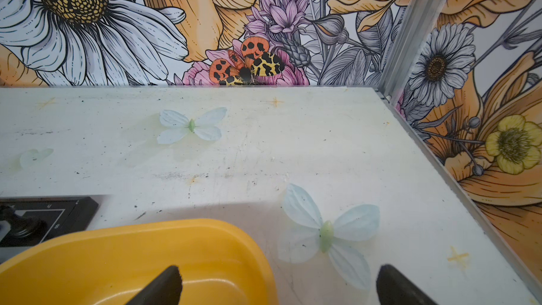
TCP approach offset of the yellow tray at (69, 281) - 2.6 cm
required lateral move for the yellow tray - left
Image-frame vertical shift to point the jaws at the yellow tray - down
